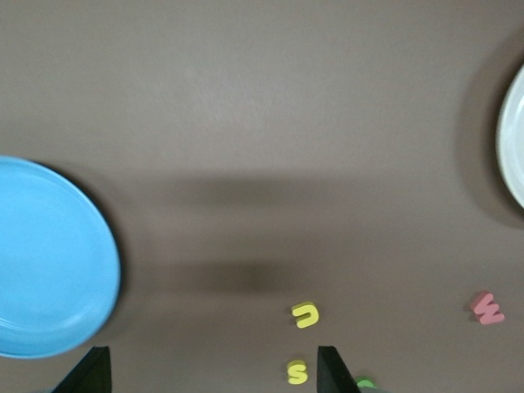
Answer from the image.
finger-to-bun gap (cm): bun not visible
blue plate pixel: x=23, y=258
